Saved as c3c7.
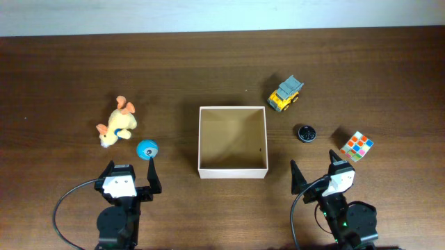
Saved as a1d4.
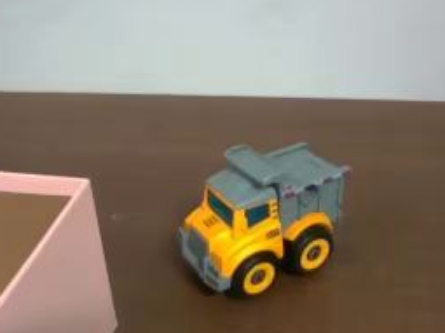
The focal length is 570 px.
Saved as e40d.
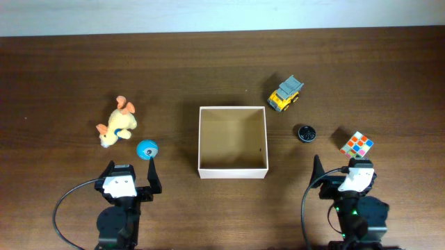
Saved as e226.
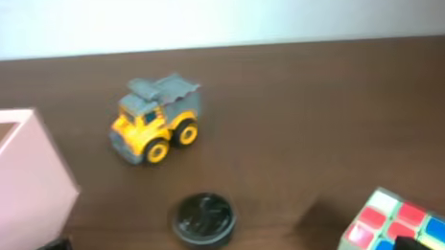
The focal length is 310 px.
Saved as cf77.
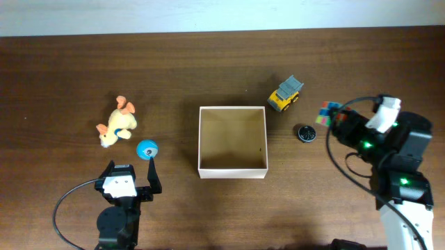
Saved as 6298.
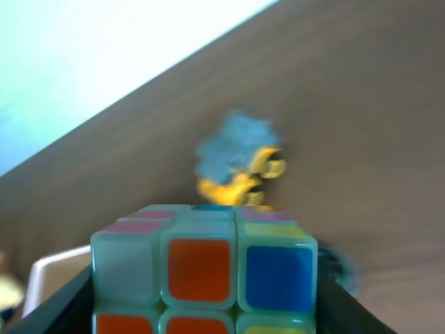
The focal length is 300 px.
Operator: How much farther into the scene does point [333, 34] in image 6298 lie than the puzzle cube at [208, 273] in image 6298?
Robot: 31.6 cm
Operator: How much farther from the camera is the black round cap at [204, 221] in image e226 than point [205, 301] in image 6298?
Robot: 18.1 cm
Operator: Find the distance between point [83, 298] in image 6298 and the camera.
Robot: 6.9 cm
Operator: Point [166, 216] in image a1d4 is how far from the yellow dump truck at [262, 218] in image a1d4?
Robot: 11.6 cm
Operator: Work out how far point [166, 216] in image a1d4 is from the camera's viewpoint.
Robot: 43.6 cm
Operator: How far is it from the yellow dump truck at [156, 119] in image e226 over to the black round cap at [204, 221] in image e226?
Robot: 12.6 cm
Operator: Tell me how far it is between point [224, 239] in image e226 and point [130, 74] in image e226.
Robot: 36.1 cm
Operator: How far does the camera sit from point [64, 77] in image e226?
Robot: 53.5 cm
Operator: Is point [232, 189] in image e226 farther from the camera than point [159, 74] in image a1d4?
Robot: No
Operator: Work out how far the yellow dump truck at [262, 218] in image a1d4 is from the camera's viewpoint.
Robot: 34.2 cm
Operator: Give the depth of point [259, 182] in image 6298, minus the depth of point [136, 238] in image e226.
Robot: 6.9 cm
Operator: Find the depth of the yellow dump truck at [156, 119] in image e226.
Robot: 32.9 cm
